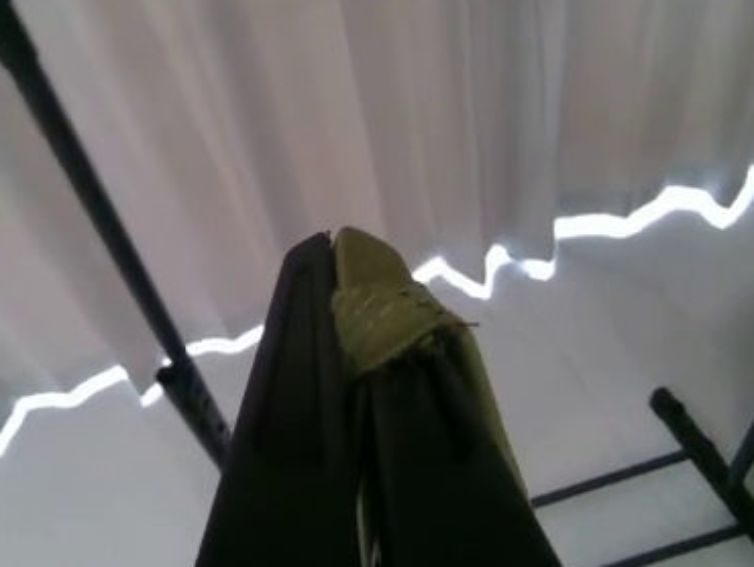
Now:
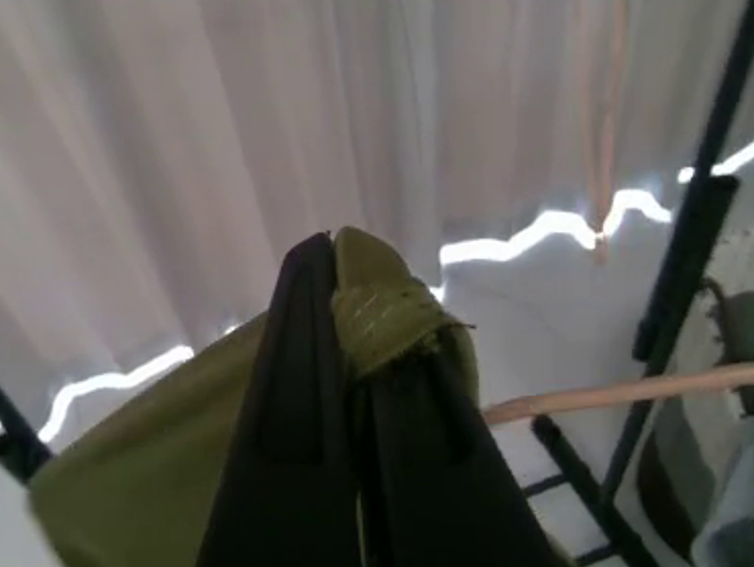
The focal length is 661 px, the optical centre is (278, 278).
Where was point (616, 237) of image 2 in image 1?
[746, 214]
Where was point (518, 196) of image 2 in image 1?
[642, 171]
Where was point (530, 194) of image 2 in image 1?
[655, 169]
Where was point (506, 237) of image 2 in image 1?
[625, 213]
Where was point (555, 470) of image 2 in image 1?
[675, 447]
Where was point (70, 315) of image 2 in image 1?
[183, 276]
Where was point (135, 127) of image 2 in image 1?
[259, 90]
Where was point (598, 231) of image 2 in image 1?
[726, 208]
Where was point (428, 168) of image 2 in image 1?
[548, 135]
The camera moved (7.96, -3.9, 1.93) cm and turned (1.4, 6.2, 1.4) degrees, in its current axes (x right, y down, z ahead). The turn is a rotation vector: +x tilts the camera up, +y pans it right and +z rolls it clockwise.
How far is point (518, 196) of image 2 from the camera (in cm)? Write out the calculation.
In image 1: (642, 171)
Lens distortion: small
Without the rotation = (642, 171) rotated by (-1.4, -6.2, -1.4) degrees = (550, 185)
Disparity in x = 550 - 518 = 32 px
Pixels from centre = 550 - 278 = 272 px
Depth = (focal length × move right - pixels from centre × move ahead) / disparity = (661 × 7.96 - 272 × 1.93) / 32 = (5261.56 - 524.96) / 32 = 4736.6 / 32 = 148.0 cm
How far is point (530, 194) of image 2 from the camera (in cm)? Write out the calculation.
In image 1: (655, 169)
Lens distortion: small
Without the rotation = (655, 169) rotated by (-1.4, -6.2, -1.4) degrees = (562, 183)
Disparity in x = 562 - 530 = 32 px
Pixels from centre = 562 - 278 = 284 px
Depth = (focal length × move right - pixels from centre × move ahead) / disparity = (661 × 7.96 - 284 × 1.93) / 32 = (5261.56 - 548.12) / 32 = 4713.44 / 32 = 147.3 cm
